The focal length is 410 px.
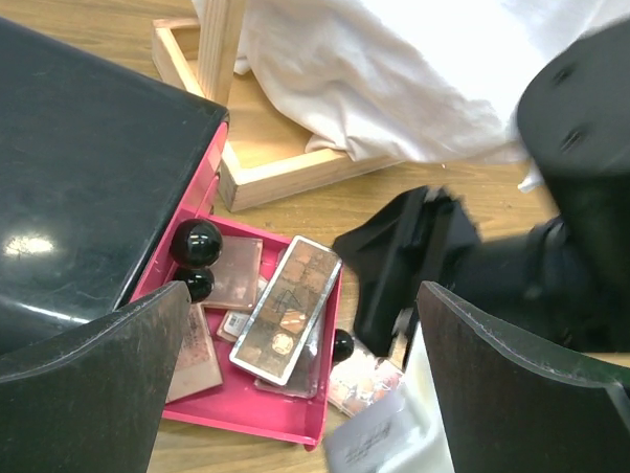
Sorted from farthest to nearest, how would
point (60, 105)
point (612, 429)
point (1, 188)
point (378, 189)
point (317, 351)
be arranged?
point (378, 189) → point (317, 351) → point (60, 105) → point (1, 188) → point (612, 429)

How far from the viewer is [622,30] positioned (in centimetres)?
10.8

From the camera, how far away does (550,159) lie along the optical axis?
0.103 m

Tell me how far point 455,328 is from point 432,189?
0.124 meters

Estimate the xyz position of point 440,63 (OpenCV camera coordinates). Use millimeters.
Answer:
(96, -132, 311)

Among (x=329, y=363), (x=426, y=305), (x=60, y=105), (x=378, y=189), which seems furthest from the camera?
(x=378, y=189)

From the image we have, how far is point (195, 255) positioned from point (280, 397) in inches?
7.10

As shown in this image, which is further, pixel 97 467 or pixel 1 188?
pixel 1 188

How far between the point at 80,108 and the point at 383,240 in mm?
184

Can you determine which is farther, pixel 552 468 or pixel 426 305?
pixel 426 305

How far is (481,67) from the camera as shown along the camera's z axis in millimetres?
306

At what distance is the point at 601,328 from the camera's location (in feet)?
0.498

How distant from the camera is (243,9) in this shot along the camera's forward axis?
1.112ft

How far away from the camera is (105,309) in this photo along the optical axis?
178mm

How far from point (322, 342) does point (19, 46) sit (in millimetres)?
297

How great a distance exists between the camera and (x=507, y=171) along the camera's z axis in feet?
2.011

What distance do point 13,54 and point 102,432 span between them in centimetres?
23.1

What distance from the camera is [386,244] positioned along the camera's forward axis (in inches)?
9.18

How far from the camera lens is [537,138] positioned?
10.9 cm

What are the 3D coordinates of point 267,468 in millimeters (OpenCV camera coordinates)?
(-39, 189, 331)

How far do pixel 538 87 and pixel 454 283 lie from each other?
3.77 inches

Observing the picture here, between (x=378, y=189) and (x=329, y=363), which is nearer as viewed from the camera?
(x=329, y=363)

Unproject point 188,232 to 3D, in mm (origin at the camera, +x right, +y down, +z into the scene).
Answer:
(-71, -2, 233)
